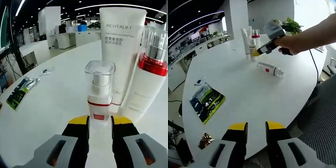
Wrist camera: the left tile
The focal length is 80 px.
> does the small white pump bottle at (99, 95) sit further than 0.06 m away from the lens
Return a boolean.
true
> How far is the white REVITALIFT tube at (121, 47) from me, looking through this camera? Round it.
around 0.08 m
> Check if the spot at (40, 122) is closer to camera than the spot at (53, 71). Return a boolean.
true
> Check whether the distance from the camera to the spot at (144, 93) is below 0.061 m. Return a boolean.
false
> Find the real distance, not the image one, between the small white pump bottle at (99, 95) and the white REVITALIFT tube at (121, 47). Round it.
around 0.06 m
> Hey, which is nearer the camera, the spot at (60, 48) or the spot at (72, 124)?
the spot at (72, 124)
